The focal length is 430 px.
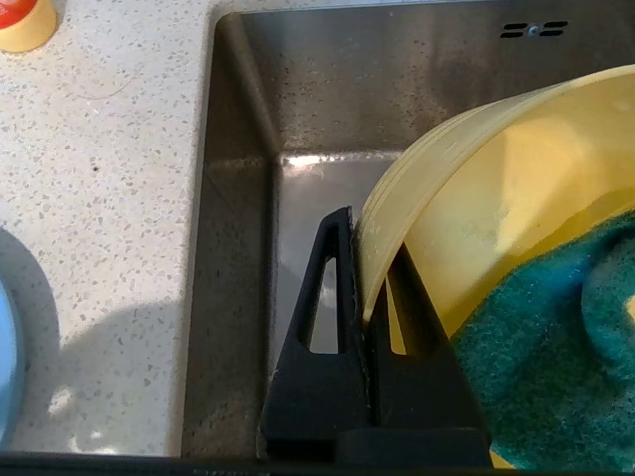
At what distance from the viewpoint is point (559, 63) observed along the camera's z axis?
0.363 m

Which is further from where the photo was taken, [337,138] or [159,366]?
[337,138]

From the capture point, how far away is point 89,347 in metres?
0.239

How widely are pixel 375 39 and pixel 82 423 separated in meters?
0.330

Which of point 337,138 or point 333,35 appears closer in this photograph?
point 333,35

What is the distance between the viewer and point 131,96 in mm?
298

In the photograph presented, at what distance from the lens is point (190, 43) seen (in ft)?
1.027

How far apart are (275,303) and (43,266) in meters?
0.227

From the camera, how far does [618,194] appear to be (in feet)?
0.522

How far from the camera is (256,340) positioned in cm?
39.4

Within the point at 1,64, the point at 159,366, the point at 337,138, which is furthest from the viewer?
the point at 337,138

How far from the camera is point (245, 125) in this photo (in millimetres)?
387

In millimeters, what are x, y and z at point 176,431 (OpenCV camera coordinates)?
(-76, 104, 226)

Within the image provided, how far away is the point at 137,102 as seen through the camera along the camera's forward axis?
296 mm

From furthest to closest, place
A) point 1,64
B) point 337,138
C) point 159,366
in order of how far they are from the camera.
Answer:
point 337,138 → point 1,64 → point 159,366

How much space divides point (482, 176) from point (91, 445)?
231 mm

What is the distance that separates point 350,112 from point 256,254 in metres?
0.164

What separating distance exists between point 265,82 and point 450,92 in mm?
168

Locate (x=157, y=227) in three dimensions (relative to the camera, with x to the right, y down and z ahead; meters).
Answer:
(-0.100, -0.006, 0.264)

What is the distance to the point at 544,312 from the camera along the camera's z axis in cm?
14.8

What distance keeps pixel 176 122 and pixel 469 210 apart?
21.0 centimetres

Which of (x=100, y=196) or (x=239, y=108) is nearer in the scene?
(x=100, y=196)

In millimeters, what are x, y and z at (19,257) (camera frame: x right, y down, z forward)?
(-183, 12, 257)
